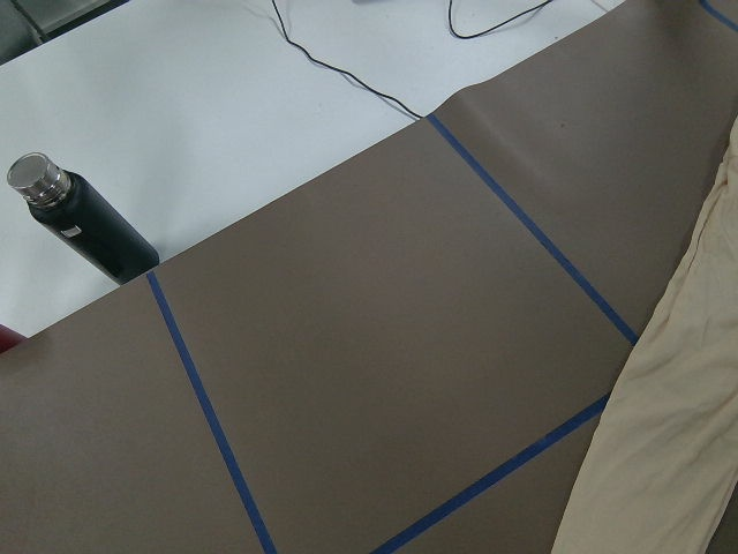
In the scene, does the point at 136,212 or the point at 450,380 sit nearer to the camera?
the point at 450,380

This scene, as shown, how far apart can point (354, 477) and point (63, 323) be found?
1.265ft

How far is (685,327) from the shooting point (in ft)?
1.72

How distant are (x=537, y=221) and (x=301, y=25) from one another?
61.0cm

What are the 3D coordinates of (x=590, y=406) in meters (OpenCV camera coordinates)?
(0.209, 0.120, 0.507)

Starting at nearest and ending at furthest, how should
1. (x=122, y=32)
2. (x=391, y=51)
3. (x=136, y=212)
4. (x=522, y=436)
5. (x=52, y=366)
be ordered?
(x=522, y=436) → (x=52, y=366) → (x=136, y=212) → (x=391, y=51) → (x=122, y=32)

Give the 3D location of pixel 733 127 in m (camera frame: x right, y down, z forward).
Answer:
(0.420, -0.176, 0.615)

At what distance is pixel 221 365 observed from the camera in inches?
22.65

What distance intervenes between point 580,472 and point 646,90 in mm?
471

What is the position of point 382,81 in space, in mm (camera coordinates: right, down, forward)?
(21, -323, 872)

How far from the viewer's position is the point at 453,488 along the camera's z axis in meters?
0.49

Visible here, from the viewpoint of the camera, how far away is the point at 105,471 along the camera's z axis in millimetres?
541

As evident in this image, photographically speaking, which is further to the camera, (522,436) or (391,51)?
(391,51)

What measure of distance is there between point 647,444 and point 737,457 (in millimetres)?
74

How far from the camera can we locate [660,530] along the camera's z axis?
45.2 cm

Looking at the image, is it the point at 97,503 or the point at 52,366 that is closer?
the point at 97,503

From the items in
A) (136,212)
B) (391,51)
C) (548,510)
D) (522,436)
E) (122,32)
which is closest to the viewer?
(548,510)

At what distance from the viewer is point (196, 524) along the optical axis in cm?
50.7

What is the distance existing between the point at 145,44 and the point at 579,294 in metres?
0.89

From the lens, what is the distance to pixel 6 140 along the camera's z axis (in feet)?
3.05

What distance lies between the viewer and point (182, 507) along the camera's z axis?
51.6 cm

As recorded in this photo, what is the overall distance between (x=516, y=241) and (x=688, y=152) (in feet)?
0.76

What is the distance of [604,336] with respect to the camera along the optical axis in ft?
1.75
